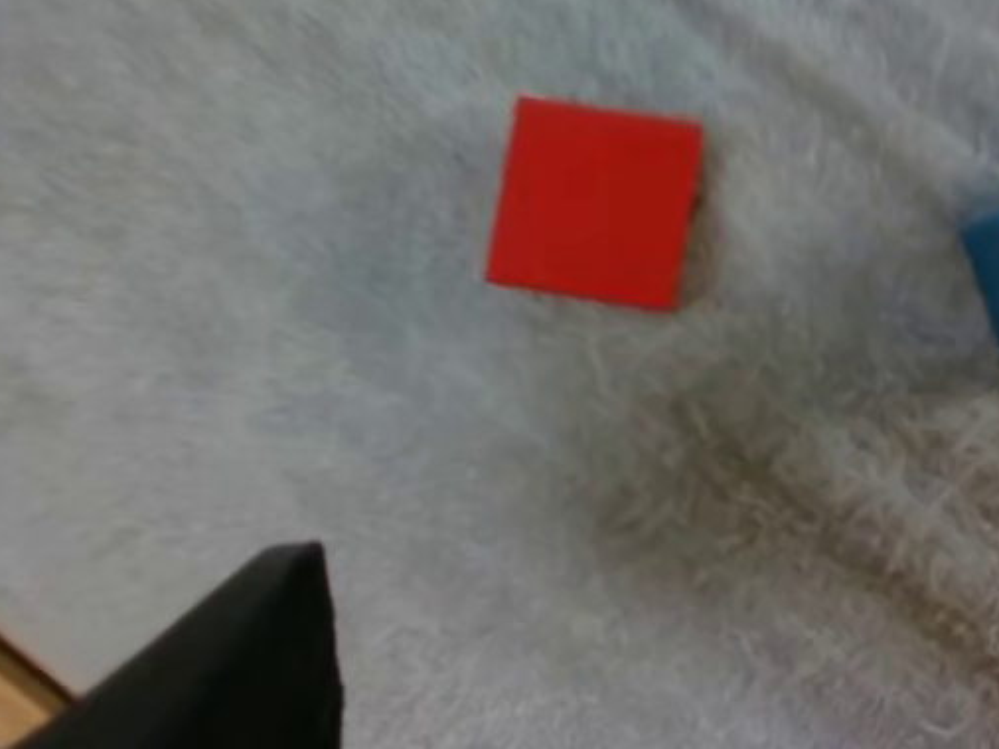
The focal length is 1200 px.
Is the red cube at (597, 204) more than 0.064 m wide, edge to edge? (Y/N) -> N
